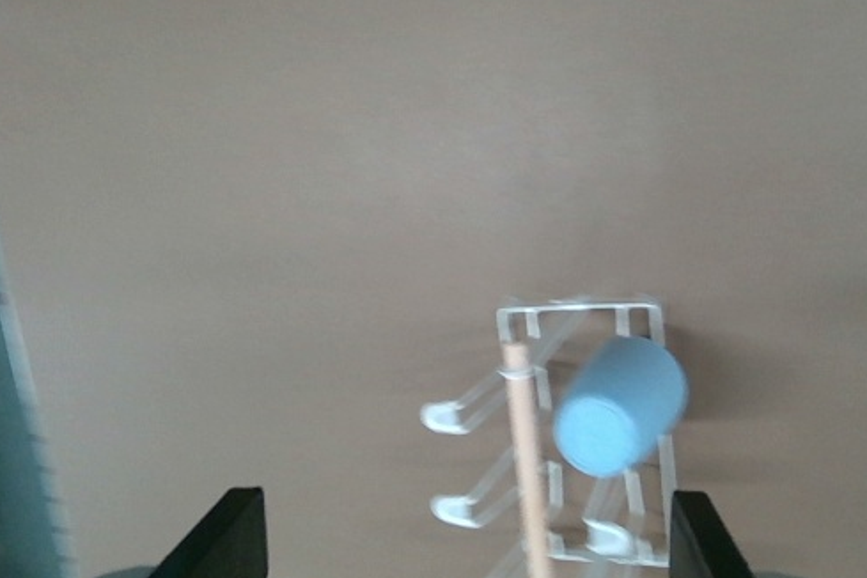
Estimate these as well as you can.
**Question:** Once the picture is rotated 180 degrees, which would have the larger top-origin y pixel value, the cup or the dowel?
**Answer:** the cup

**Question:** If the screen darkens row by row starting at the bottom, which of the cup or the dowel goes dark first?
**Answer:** the dowel

